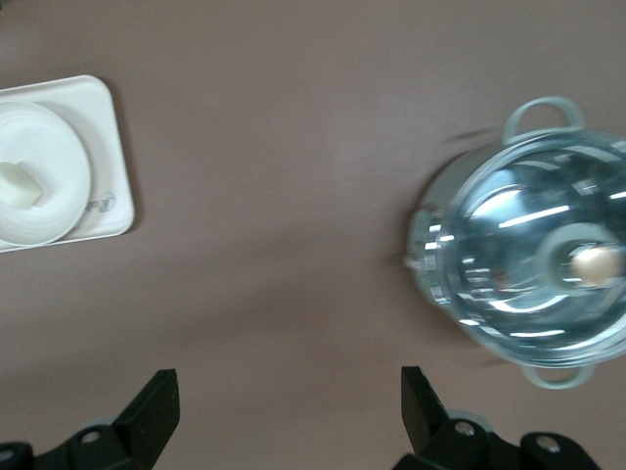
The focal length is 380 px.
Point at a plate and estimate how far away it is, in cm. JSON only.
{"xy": [40, 142], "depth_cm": 52.7}
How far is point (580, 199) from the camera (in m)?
0.440
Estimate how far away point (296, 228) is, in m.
0.527
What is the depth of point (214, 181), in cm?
52.5
